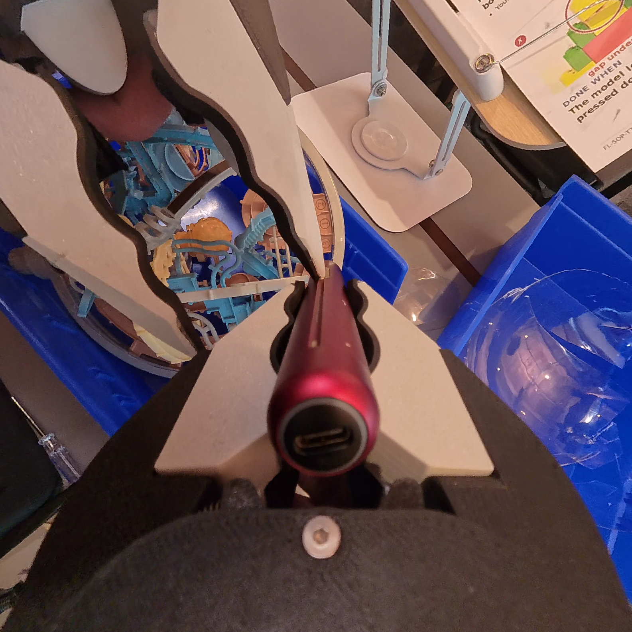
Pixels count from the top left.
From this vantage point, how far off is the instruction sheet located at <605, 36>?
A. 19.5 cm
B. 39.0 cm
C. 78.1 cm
A
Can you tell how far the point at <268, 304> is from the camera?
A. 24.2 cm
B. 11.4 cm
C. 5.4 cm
B
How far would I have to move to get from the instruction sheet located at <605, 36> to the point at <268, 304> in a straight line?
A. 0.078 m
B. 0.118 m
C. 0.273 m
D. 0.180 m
C
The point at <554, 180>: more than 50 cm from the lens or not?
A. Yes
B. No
A
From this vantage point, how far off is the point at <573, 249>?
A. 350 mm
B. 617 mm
A
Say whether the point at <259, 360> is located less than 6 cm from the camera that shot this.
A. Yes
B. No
B
